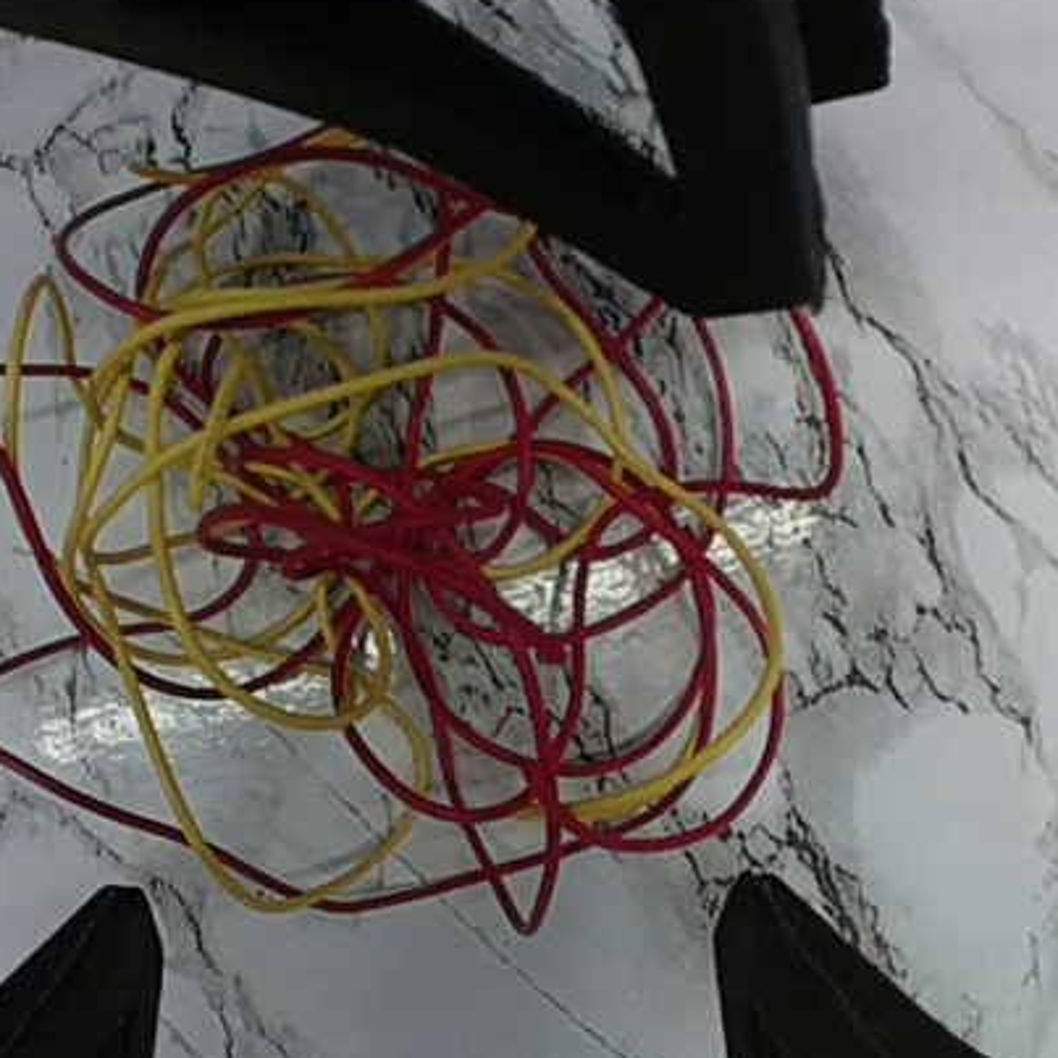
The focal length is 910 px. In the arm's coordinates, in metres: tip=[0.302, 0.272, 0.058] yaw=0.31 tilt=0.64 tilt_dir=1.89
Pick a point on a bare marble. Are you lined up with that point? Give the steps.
Bare marble: pixel (1027, 799)
Where the gripper would land if lowered straight down: (442, 848)
Error right in the image ≈ 0.111 m
Error up in the image ≈ -0.001 m
Image right, in the arm's axes = (cos(yaw), sin(yaw)) = (cos(0.31), sin(0.31)) = (0.952, 0.305)
Image up, in the arm's axes = (-sin(yaw), cos(yaw)) = (-0.305, 0.952)
Move = error right × image right + error up × image up = 0.111 × (0.952, 0.305) + (-0.001) × (-0.305, 0.952) = (0.106, 0.033) m
Goal = tip + move = (0.302, 0.272) + (0.106, 0.033) = (0.408, 0.305) m
Length of the move = √(0.106² + 0.033²) = 0.111 m
Lined up (within 0.02 m)? 0.111 ≥ 0.02, so no
